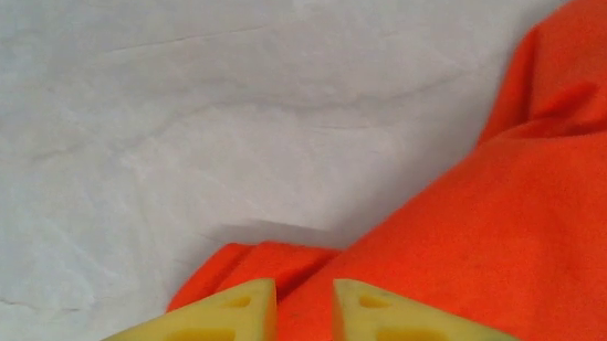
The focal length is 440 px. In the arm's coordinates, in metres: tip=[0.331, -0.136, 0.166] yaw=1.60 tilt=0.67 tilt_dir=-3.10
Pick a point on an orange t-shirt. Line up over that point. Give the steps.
Orange t-shirt: at (529, 237)
Going straight down, the gripper lands at: (307, 262)
Offset right in the image ≈ 0.106 m
Offset up in the image ≈ 0.011 m
Image right, in the arm's axes = (cos(yaw), sin(yaw)) = (cos(1.60), sin(1.60)) = (-0.029, 1.000)
Image up, in the arm's axes = (-sin(yaw), cos(yaw)) = (-1.000, -0.029)
Move = offset right * image right + offset up * image up = 0.106 * (-0.029, 1.000) + 0.011 * (-1.000, -0.029) = (-0.014, 0.106) m
Target = tip + move = (0.331, -0.136) + (-0.014, 0.106) = (0.317, -0.030) m
Distance to move = sqrt((-0.014)^2 + 0.106^2) = 0.107 m
Lined up before the move (within 0.02 m)? 0.107 >= 0.02, so no
